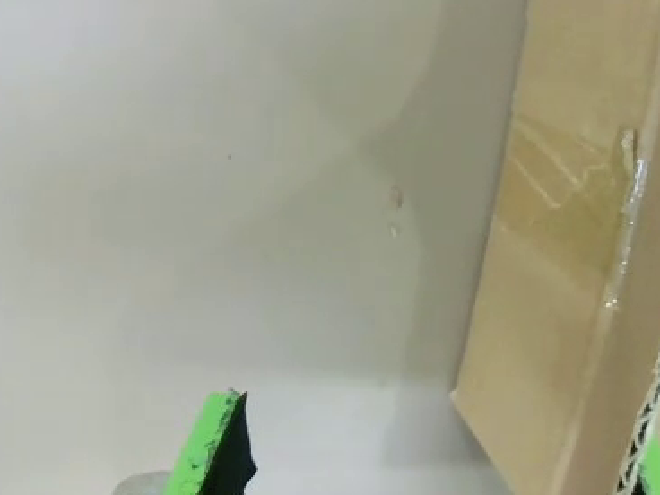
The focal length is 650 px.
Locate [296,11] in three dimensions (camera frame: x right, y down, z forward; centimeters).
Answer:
(-1.4, -9.3, 24.5)

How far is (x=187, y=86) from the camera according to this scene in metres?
0.25

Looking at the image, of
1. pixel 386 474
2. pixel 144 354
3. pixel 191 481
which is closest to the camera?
pixel 191 481

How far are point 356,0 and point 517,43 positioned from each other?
0.07m

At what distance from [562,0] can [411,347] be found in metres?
0.17

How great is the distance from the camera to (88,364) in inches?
10.91

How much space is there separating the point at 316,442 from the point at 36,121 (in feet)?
0.64

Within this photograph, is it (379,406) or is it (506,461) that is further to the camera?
(379,406)

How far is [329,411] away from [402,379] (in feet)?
0.13

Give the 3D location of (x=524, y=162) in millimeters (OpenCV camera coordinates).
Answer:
(80, -35, 259)

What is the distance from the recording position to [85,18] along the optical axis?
23.2 cm

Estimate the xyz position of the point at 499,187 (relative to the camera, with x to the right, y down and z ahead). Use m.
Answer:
(0.075, -0.027, 0.281)

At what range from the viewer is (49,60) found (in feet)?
0.77

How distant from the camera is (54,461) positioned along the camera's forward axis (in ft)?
0.95

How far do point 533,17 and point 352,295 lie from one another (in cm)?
14.5

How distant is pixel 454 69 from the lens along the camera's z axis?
0.862 ft

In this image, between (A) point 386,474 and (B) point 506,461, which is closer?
(B) point 506,461

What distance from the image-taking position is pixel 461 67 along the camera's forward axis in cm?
26.3

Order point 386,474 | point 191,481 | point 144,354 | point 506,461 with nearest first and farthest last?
1. point 191,481
2. point 506,461
3. point 144,354
4. point 386,474

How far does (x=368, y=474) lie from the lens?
1.058ft

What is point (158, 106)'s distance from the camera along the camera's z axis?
0.814ft

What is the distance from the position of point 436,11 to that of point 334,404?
184 millimetres

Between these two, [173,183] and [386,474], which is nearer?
[173,183]
